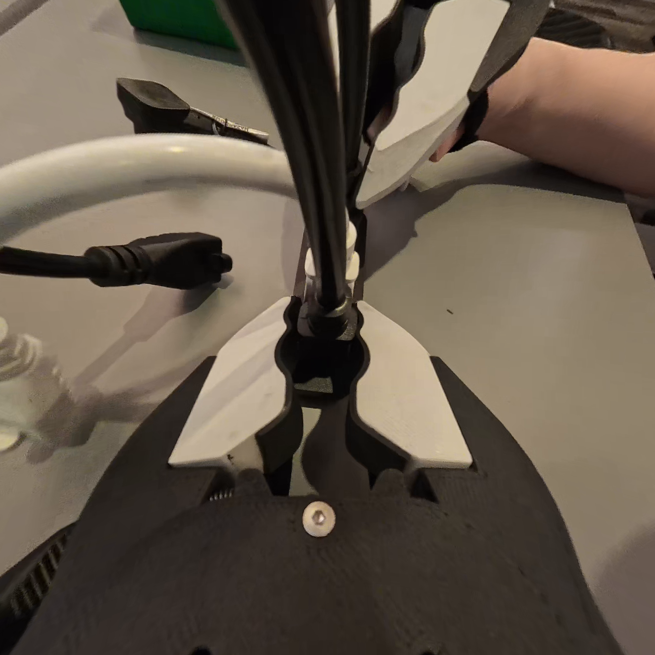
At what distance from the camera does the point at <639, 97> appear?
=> 7.2 inches
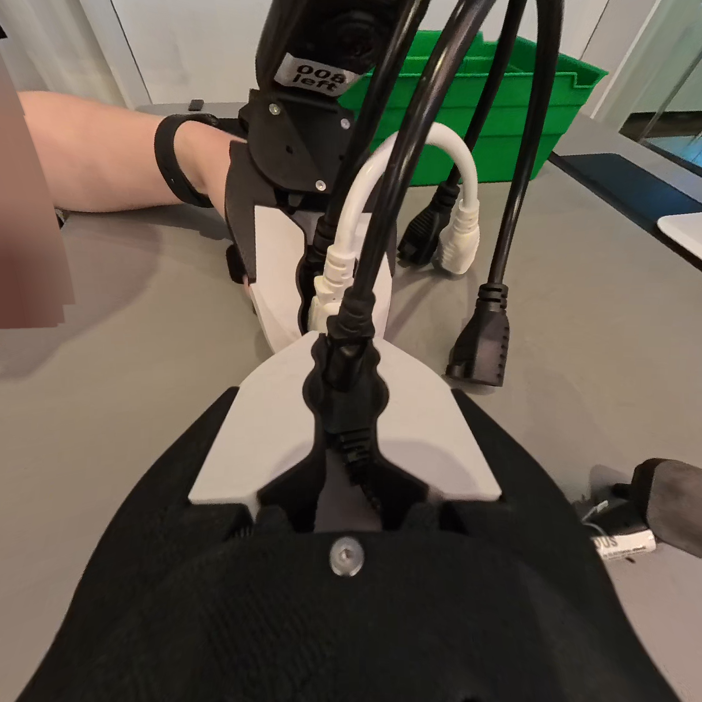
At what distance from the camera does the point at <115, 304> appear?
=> 8.9 inches
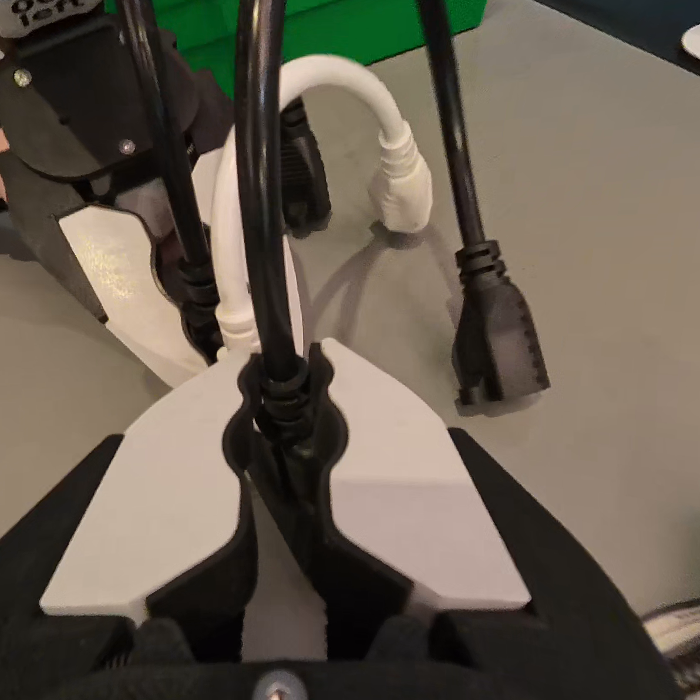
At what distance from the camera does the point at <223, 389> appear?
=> 4.1 inches
